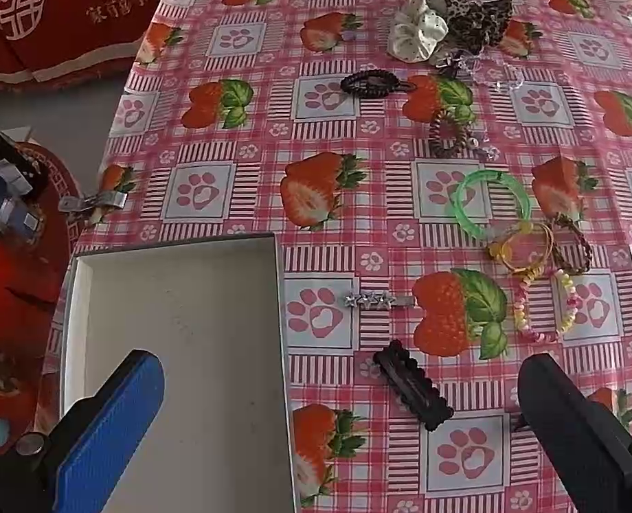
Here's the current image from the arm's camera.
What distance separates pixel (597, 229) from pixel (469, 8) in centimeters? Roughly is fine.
32 centimeters
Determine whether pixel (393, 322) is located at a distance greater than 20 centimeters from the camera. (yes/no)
Yes
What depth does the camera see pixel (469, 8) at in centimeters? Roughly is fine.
45 centimeters
